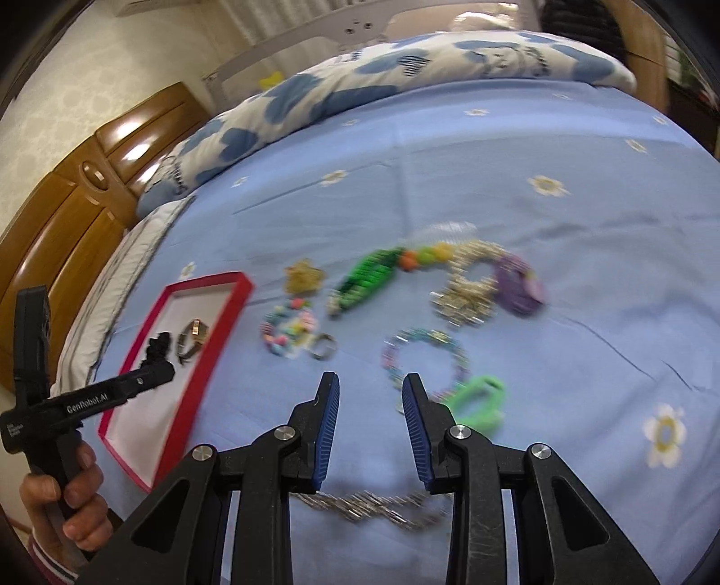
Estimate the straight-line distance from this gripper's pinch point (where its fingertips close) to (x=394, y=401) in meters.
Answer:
0.069

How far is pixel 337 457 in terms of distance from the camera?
0.175m

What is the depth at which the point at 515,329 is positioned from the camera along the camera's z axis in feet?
0.615

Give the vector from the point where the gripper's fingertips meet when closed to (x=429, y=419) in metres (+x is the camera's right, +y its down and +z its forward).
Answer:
(0.020, 0.000, -0.044)

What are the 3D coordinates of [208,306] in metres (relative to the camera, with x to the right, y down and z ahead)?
(-0.222, -0.004, 0.346)

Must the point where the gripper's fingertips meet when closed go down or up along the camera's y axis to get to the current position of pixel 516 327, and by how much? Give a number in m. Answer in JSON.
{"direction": "up", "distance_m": 0.022}

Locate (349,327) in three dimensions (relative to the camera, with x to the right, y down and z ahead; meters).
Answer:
(-0.014, 0.016, 0.243)

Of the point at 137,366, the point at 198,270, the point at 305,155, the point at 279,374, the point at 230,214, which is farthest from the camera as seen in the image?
the point at 305,155

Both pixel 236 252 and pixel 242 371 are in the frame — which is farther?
pixel 236 252

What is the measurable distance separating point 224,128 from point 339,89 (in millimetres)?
420

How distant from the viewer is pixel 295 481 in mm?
64

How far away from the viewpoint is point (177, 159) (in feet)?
2.444

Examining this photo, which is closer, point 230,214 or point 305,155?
point 230,214

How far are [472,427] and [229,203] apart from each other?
63.7cm

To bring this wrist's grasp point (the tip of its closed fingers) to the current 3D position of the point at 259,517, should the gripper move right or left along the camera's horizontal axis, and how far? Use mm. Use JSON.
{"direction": "left", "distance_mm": 25}

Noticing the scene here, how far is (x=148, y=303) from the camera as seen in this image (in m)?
0.442

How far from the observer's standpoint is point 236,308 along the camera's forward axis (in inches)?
11.87

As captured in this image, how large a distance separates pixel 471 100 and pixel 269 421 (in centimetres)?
74.3

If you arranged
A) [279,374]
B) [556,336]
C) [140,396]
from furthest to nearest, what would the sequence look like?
[140,396] > [279,374] > [556,336]

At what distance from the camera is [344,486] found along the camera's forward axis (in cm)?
16.0

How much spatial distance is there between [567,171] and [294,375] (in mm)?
412

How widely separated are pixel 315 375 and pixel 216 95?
74.03 inches

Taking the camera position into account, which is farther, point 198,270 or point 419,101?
point 419,101

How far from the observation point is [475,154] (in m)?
0.342

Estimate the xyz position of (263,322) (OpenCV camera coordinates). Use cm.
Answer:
(-11.0, 1.5, 28.6)

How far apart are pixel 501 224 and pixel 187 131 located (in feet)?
5.499

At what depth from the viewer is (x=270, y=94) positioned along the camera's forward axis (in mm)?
654
